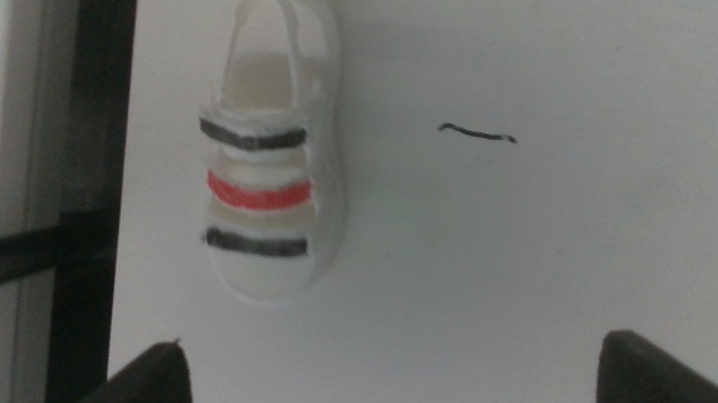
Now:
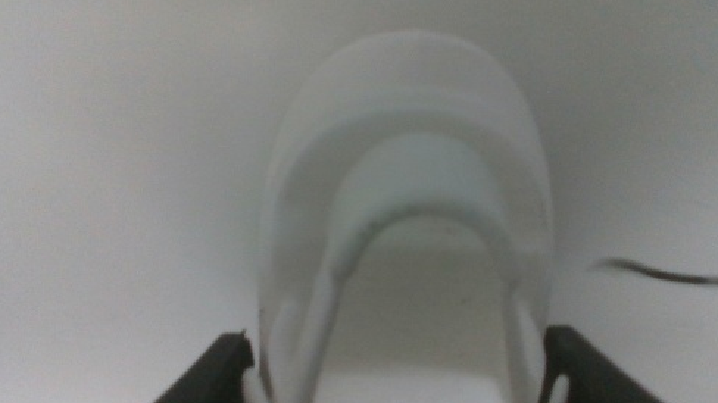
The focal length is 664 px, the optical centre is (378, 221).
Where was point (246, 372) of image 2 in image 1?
on the gripper
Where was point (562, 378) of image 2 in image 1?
on the gripper
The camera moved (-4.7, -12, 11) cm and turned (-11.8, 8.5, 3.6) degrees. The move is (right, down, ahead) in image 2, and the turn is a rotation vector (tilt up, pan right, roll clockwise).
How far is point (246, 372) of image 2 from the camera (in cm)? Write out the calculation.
Match in image 1: it moves with the camera, so can't triangulate
Estimated depth ≈ 11.3 cm
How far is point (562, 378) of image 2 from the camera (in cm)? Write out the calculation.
Match in image 1: it moves with the camera, so can't triangulate
Estimated depth ≈ 10.3 cm
